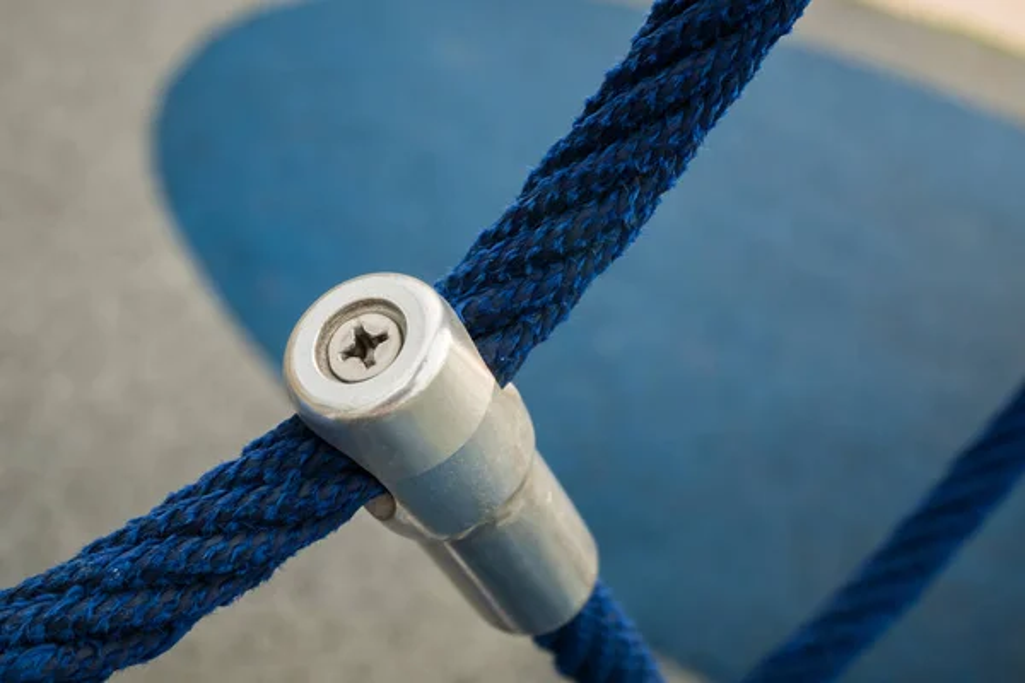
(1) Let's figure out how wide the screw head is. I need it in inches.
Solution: 0.5 in
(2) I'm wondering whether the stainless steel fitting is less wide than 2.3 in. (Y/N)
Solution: Y
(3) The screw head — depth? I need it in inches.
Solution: 8.6 in
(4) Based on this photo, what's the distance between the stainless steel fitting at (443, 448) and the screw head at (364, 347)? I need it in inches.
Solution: 0.7 in
